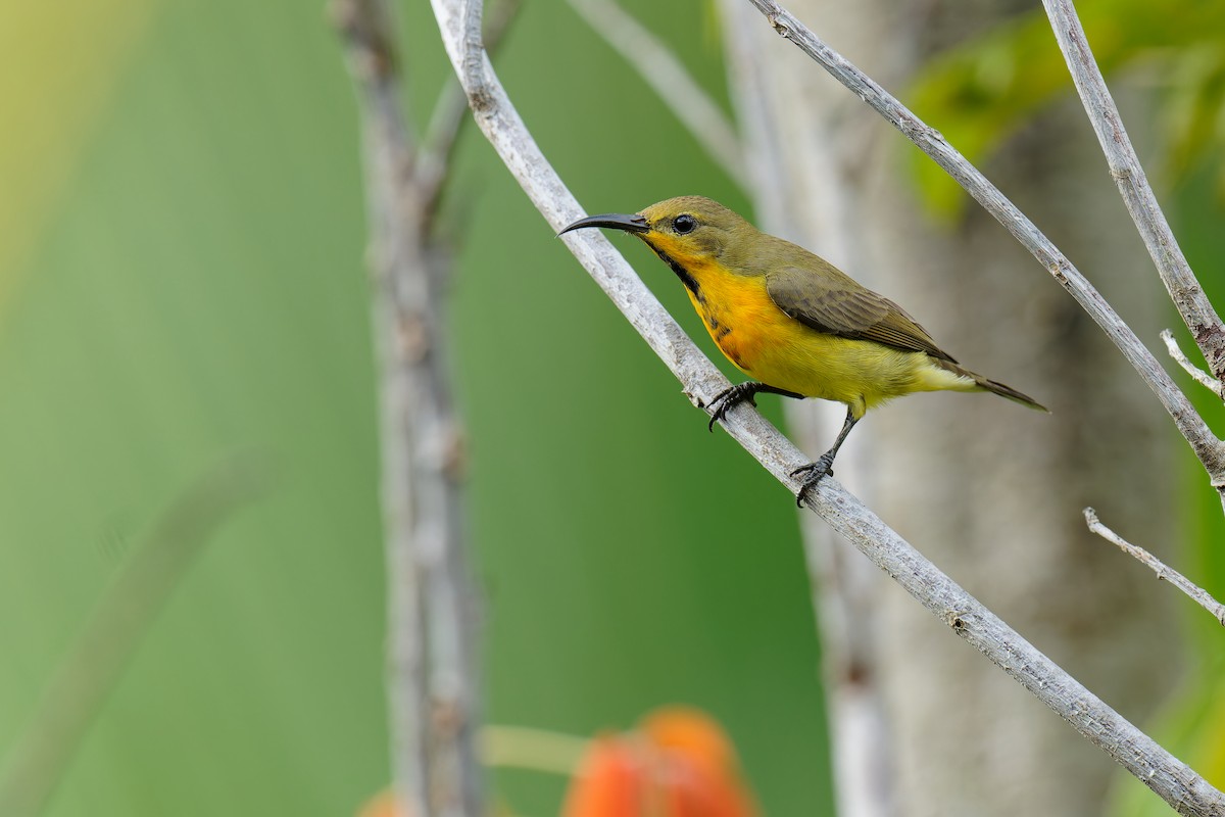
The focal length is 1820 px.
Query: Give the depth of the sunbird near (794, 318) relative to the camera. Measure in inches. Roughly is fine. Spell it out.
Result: fifteen inches
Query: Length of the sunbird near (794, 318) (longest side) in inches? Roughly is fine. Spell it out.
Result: four inches
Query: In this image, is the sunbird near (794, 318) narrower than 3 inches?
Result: yes
